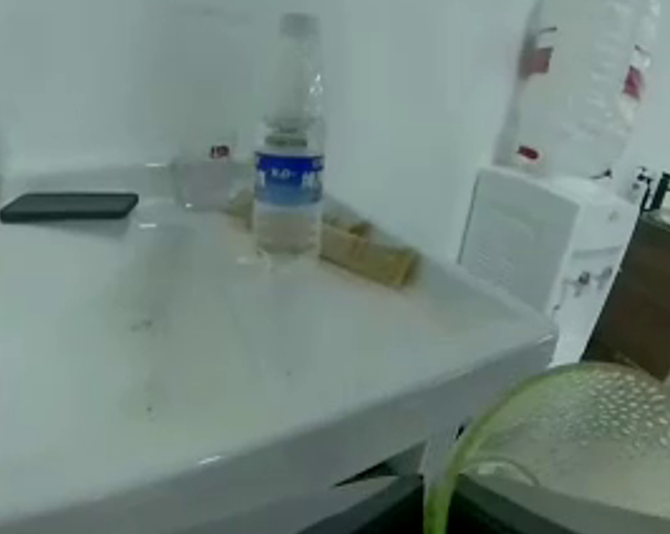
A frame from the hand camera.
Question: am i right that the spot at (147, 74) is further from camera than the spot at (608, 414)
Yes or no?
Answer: yes

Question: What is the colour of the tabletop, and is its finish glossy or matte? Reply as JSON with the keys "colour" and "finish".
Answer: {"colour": "white", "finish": "glossy"}

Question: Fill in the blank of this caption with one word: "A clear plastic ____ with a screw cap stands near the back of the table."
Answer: Bottle

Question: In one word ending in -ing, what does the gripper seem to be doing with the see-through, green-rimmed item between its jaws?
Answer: Holding

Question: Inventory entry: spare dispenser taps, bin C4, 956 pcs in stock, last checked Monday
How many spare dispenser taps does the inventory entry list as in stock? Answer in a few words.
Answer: 956 pcs

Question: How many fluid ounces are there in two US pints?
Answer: Two US pints equal 32 US fluid ounces.

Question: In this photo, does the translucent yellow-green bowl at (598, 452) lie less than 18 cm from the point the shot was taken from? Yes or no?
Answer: yes

